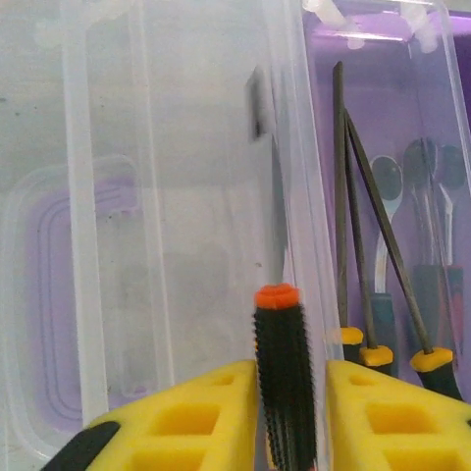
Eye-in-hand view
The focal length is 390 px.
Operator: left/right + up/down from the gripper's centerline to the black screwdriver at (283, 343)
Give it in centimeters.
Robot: 0.2 to the left, 1.0 up
